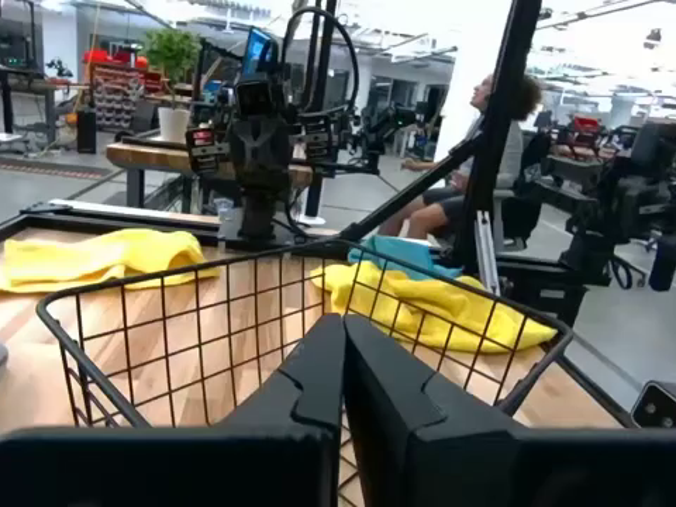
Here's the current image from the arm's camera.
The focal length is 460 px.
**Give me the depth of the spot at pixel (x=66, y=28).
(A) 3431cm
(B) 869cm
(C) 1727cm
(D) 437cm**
D

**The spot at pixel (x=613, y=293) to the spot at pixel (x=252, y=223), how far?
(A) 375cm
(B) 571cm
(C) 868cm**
A

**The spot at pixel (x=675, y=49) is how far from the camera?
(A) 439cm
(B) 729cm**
A

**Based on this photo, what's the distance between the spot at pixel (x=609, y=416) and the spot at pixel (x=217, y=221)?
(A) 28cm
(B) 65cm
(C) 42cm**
B

